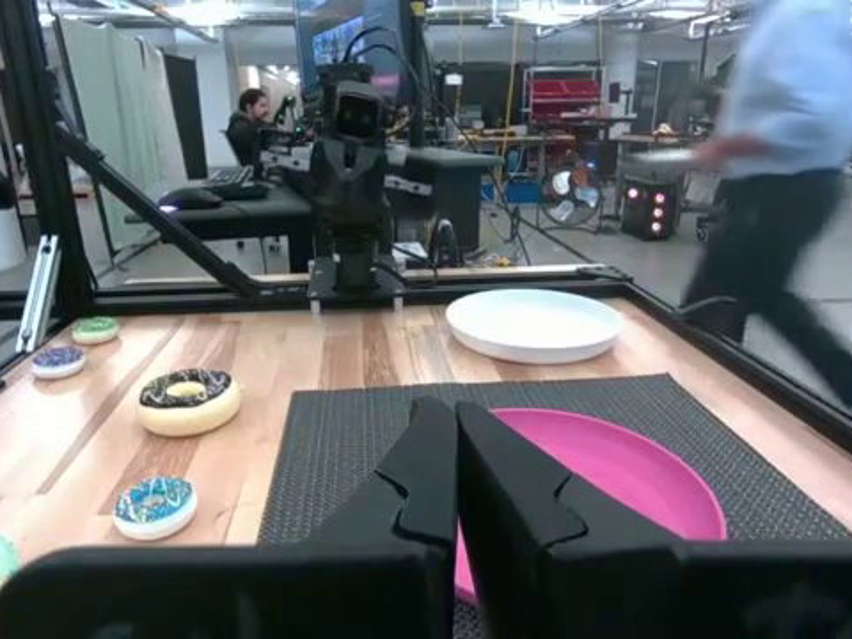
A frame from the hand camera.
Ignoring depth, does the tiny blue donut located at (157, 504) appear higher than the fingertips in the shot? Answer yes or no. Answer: No.
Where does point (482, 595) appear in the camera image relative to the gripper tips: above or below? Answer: Below.
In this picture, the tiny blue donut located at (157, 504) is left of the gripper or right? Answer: Left.
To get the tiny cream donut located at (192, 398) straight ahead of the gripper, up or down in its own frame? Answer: Down.
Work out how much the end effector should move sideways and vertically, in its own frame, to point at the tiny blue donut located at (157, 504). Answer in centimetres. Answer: Left: 16.0 cm, then down: 17.3 cm.
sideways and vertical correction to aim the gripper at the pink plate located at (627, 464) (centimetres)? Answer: Right: 14.3 cm, then down: 17.0 cm.
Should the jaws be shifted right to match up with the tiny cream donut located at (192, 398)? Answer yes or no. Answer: No.
